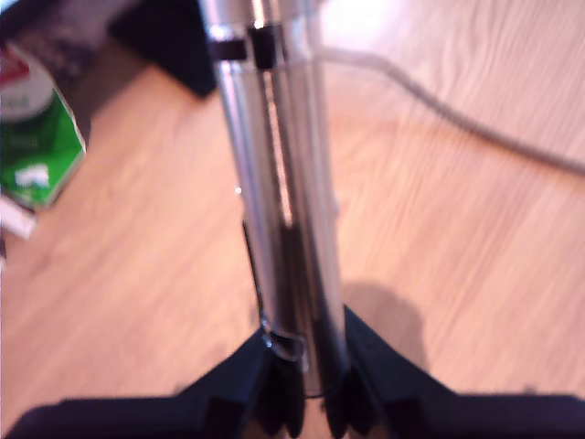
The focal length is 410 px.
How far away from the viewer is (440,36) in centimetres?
31.9

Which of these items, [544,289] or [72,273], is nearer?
[544,289]

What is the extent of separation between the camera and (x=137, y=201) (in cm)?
32.6

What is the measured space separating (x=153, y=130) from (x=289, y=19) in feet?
1.089

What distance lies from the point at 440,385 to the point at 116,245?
28.5 centimetres

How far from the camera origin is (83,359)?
27.6 cm

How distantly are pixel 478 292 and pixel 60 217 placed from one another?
318 millimetres

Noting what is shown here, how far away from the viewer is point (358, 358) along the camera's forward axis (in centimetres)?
9.2

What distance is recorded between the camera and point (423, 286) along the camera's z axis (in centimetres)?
23.9

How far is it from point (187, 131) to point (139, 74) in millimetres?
103

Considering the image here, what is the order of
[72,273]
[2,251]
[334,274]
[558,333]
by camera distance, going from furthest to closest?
[2,251] > [72,273] > [558,333] > [334,274]

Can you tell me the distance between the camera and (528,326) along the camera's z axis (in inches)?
8.49

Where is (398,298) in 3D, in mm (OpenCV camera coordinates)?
(56, 41, 240)

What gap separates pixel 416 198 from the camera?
0.867ft

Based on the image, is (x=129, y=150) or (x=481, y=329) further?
(x=129, y=150)

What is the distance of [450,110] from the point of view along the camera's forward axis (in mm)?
287

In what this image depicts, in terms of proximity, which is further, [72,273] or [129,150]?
[129,150]

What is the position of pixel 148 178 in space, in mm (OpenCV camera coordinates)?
(-124, -40, 334)

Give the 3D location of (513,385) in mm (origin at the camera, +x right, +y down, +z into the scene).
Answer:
(104, 78, 206)

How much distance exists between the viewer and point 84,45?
0.423m

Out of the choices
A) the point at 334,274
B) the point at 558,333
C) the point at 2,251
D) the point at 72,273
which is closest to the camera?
the point at 334,274

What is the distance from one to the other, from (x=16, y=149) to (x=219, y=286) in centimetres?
24.9

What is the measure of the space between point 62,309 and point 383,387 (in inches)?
11.39
